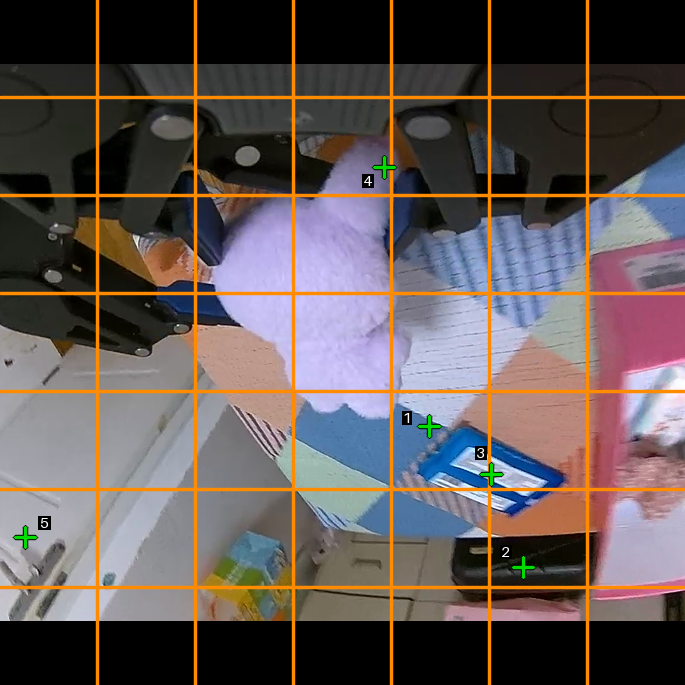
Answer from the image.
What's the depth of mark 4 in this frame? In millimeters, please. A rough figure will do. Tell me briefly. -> The camera sees mark 4 at a depth of 130 millimetres.
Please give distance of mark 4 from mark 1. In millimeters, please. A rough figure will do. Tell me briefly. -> Between mark 4 and mark 1, the distance is 289 millimetres.
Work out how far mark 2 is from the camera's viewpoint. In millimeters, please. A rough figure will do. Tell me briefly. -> Relative to the camera, mark 2 sits at a depth of 797 millimetres.
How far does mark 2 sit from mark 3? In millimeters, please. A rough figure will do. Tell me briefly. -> Mark 2 lies at a distance from mark 3 of about 621 millimetres.
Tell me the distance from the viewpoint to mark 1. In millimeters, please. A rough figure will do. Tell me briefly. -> The distance from the camera to mark 1 is 380 millimetres.
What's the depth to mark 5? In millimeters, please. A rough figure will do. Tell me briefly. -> Mark 5 lies at roughly 758 millimetres from the camera.
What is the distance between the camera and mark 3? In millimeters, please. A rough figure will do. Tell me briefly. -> Along the camera's viewing axis, mark 3 is 369 millimetres out.
